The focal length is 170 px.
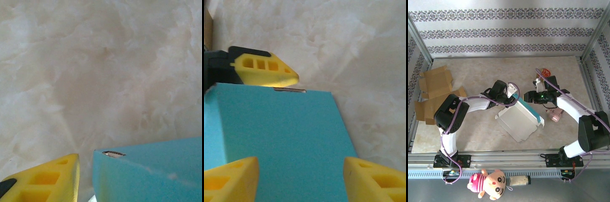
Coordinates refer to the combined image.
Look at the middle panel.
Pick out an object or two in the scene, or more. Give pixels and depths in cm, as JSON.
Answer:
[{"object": "teal panel", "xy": [275, 134], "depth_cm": 13.7}]

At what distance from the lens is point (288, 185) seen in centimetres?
12.5

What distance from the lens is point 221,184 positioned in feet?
0.231

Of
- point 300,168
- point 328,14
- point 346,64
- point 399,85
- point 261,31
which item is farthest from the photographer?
point 261,31

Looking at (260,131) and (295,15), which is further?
(295,15)

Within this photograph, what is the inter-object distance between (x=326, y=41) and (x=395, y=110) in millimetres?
118

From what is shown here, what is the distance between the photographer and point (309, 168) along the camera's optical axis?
0.469ft

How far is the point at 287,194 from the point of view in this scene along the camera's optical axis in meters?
0.121

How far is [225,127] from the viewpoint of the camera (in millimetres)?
110

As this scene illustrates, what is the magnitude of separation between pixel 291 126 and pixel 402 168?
112 millimetres

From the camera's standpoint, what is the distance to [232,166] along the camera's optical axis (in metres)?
0.076

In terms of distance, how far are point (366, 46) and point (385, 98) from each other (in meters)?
0.062

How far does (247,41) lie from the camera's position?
0.324 metres

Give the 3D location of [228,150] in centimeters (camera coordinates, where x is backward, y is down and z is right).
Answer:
(-10.7, 3.3, -5.0)

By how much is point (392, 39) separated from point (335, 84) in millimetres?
75

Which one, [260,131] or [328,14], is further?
[328,14]

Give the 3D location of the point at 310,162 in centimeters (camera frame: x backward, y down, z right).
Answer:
(-14.7, 5.5, 0.5)

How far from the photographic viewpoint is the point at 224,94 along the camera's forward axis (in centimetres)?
12.1
